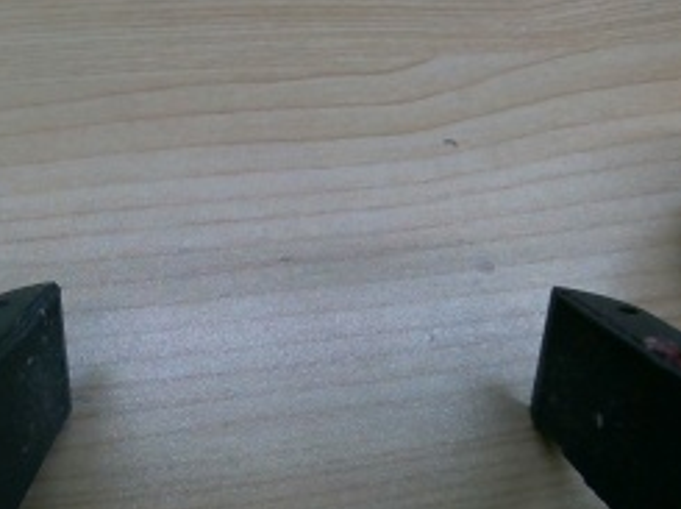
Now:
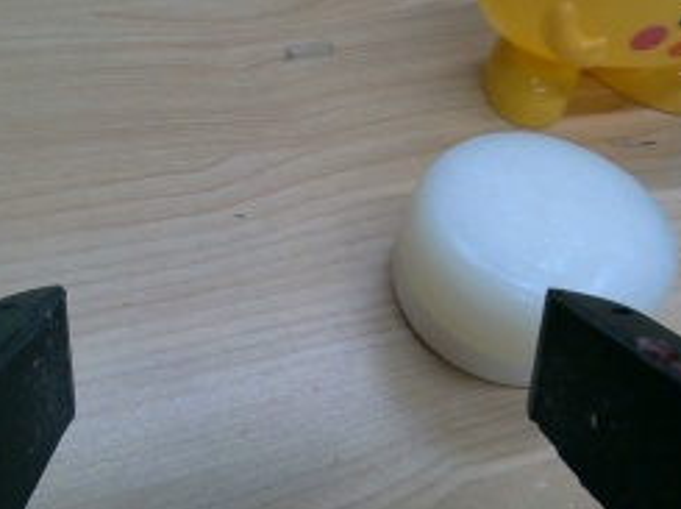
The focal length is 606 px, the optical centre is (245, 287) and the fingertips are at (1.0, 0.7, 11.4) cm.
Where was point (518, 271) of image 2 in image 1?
out of view
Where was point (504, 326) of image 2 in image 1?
out of view
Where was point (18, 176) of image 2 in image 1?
[137, 62]
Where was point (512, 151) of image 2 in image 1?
out of view
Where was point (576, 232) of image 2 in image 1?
out of view
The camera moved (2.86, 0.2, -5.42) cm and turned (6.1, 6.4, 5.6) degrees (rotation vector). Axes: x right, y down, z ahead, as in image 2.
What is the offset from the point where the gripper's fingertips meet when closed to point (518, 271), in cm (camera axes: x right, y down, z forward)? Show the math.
Match in image 1: out of view, so can't triangulate
Estimated depth ≈ 13.8 cm
Right of the camera = (x - centre x) · depth / focal length = (518 - 245) · 13.8 / 606 = 6.2 cm
Down from the camera = (y - centre y) · depth / focal length = (271 - 287) · 13.8 / 606 = -0.4 cm
Offset = (right, down, depth) - fingertips = (6.2, -0.4, 13.8) - (1.0, 0.7, 11.4) = (5.2, -1.1, 2.4) cm
Would the fingertips close on that exact spot? no
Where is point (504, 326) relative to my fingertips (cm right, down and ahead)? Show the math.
Match in image 1: out of view, so can't triangulate
Estimated depth ≈ 13.9 cm
Right of the camera = (x - centre x) · depth / focal length = (504 - 245) · 13.9 / 606 = 5.9 cm
Down from the camera = (y - centre y) · depth / focal length = (326 - 287) · 13.9 / 606 = 0.9 cm
Offset = (right, down, depth) - fingertips = (5.9, 0.9, 13.9) - (1.0, 0.7, 11.4) = (4.9, 0.2, 2.5) cm
Would the fingertips close on that exact spot? no
